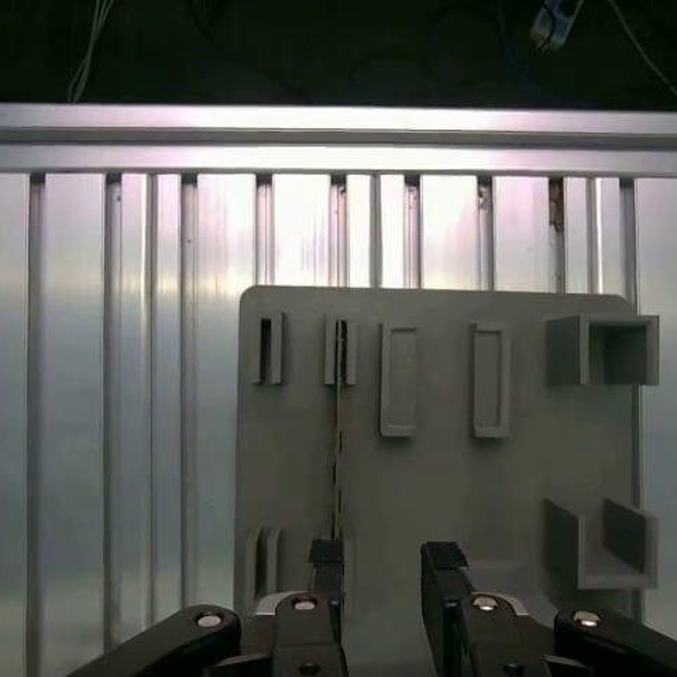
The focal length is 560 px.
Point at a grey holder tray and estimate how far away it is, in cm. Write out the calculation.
Position in the image: (487, 412)
Opposite edges: (237, 480), (633, 485)
Size in pixels = √((633 − 237)² + (485 − 480)²) = 396 px
Actual size ≈ 20.7 cm
Distance from the camera = focal length × actual size / size in pixels = 560 × 20.7 / 396 = 29.3 cm
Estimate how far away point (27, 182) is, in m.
0.292
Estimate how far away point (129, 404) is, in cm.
29.2
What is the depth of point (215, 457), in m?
0.292
